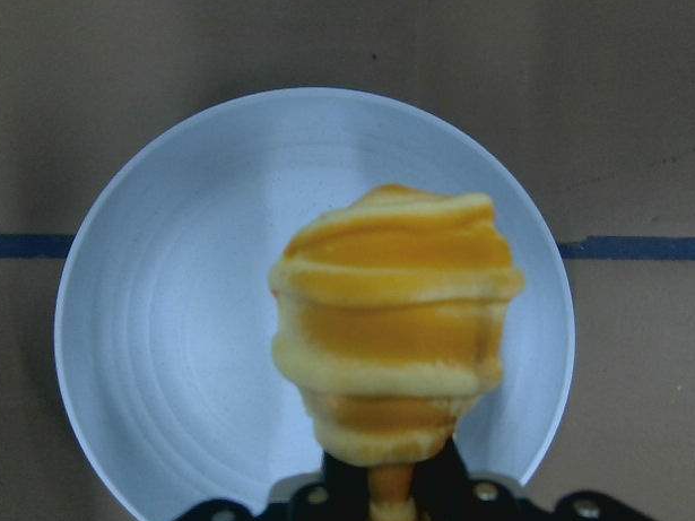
- What's the range from the camera to the point at (322, 388)? A rough figure will do.
- 0.12 m
- farther from camera: the point at (29, 279) or the point at (396, 246)?
- the point at (29, 279)
- Work out how far the point at (28, 207) is from the camera's viewpoint. A rough figure will do.
- 0.22 m
- What distance separates the point at (529, 31) from the camera? A rough figure will do.
- 0.21 m
- what depth is the point at (142, 393) at
A rough figure will do.
- 0.22 m
- How far is the point at (396, 246) away from the point at (29, 279)? A rough figure will do.
- 0.17 m
- From the viewpoint of this shot, is the point at (129, 343) under 0.34 m away?
- yes
- Compute the norm of the vector from the point at (142, 393) to the point at (322, 388). A rough figure will do.
- 0.13 m
